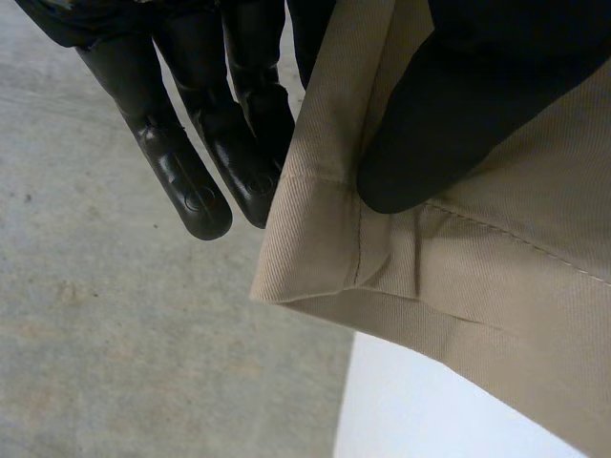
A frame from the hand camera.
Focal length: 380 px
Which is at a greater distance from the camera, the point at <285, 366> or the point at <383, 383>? It's the point at <285, 366>.
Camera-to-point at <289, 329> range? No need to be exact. Roughly 22 in from the viewpoint.
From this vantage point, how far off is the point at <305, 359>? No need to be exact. It's roughly 22 in from the lens.
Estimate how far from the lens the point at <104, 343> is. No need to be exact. The point at <104, 343> sits about 20 in away.
